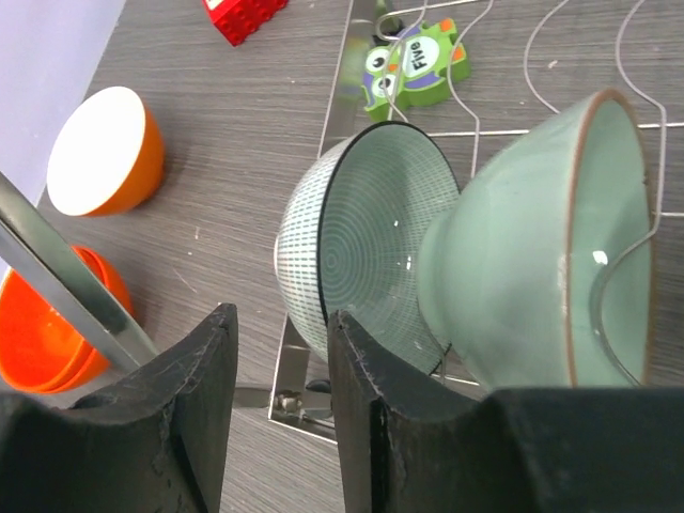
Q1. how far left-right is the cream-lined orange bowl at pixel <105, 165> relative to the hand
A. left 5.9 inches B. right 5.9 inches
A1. A.

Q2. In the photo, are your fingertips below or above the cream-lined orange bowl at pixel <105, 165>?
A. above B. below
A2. B.

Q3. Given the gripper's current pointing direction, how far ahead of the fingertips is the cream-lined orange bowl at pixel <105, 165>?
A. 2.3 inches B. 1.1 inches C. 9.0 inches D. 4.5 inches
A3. C.

